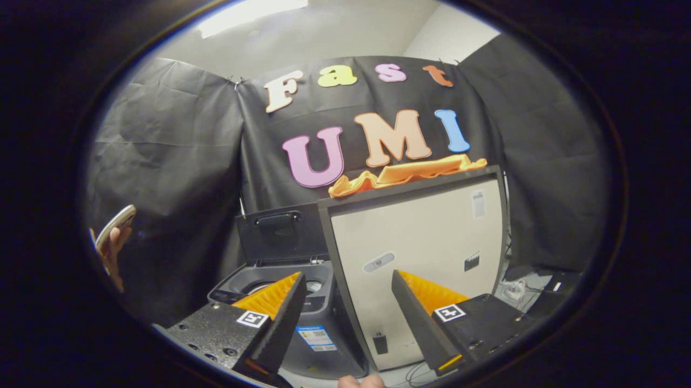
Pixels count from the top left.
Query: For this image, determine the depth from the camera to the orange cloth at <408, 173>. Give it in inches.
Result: roughly 10.4 in
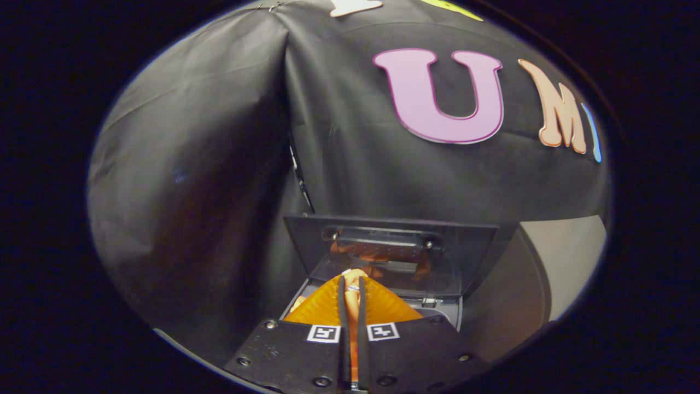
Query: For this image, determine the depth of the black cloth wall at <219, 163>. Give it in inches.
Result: roughly 9.9 in
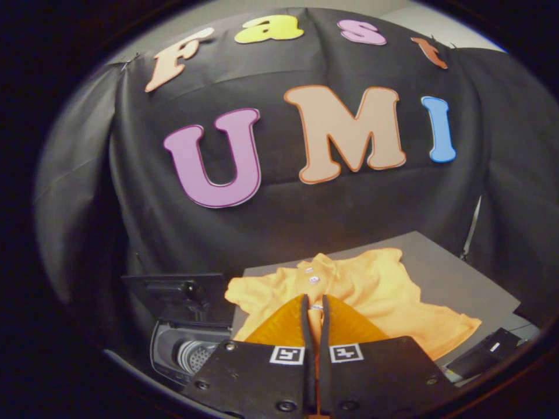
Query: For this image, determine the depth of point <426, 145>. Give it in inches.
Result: roughly 16.8 in
